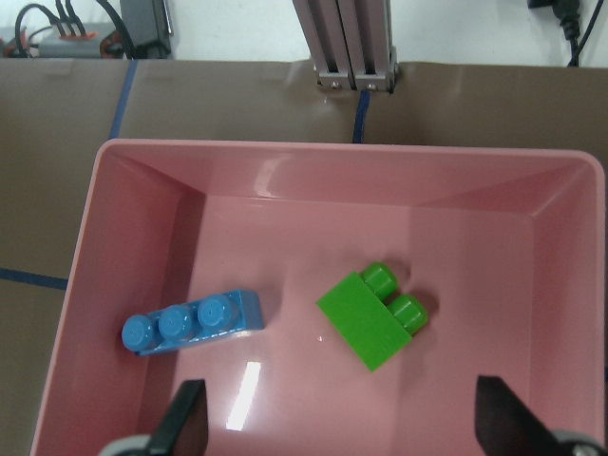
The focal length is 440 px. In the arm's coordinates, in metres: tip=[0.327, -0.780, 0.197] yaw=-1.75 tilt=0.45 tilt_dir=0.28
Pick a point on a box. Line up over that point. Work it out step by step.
Box: pixel (490, 235)
Spot straight below the gripper: (375, 371)
Gap right in the image ≈ 0.094 m
Gap up in the image ≈ 0.099 m
Image right, in the arm's axes = (cos(yaw), sin(yaw)) = (cos(-1.75), sin(-1.75)) = (-0.178, -0.984)
Image up, in the arm's axes = (-sin(yaw), cos(yaw)) = (0.984, -0.178)
Move = gap right · image right + gap up · image up = 0.094 · (-0.178, -0.984) + 0.099 · (0.984, -0.178) = (0.081, -0.110) m
New position = tip + move = (0.327, -0.780) + (0.081, -0.110) = (0.408, -0.890) m
Length of the move = √(0.081² + (-0.110)²) = 0.137 m
Already lined up (within 0.02 m)? 0.137 ≥ 0.02, so no
